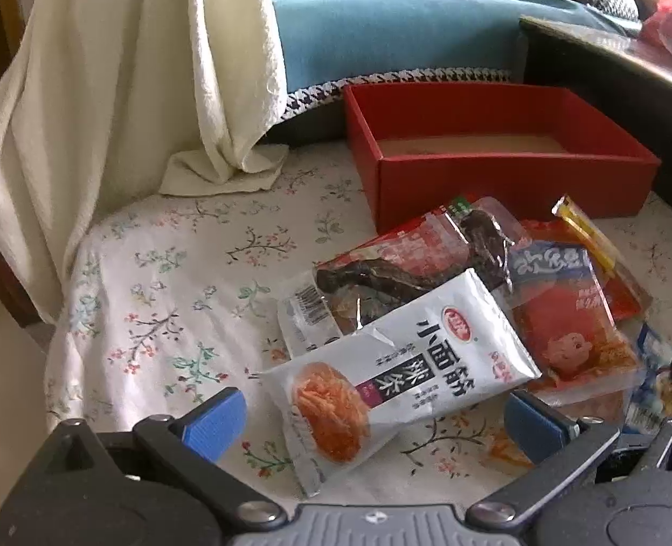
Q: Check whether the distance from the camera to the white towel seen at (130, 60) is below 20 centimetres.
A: No.
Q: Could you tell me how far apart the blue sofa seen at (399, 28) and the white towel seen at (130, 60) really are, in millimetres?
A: 288 millimetres.
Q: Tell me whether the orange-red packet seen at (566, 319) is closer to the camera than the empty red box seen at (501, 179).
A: Yes.
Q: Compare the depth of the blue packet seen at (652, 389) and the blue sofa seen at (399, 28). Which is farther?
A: The blue sofa.
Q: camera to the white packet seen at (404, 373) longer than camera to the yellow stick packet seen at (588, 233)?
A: No.
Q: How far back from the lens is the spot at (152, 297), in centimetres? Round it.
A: 28 centimetres.
